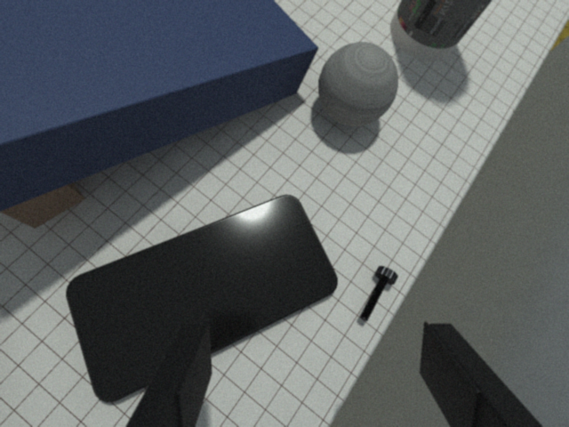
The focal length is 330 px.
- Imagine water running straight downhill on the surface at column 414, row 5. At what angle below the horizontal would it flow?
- 90 degrees.
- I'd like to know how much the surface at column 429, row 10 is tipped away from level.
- 90 degrees.
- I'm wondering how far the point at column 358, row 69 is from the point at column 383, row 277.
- 13.8 centimetres.
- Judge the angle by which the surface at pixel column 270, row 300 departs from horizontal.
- 0 degrees.
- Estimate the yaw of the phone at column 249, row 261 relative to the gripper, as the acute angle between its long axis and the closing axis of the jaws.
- 25 degrees.
